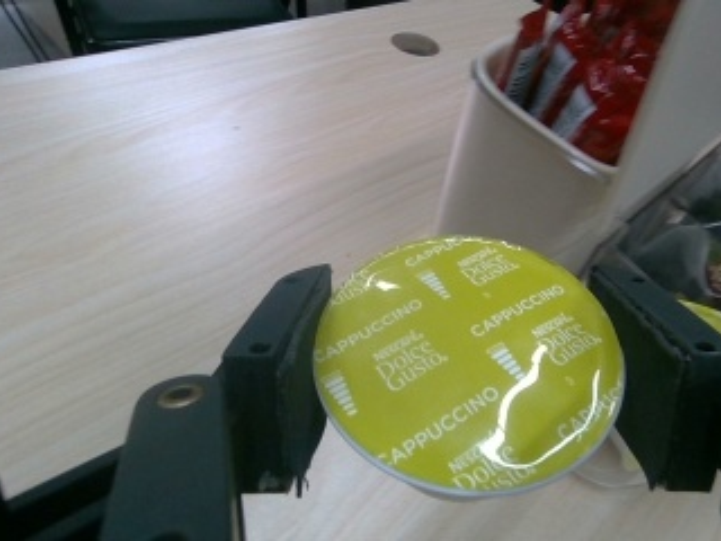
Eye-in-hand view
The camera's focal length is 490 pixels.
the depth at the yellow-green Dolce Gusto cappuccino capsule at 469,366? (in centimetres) 8.1 centimeters
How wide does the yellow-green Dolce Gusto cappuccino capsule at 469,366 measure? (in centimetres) 5.2 centimeters
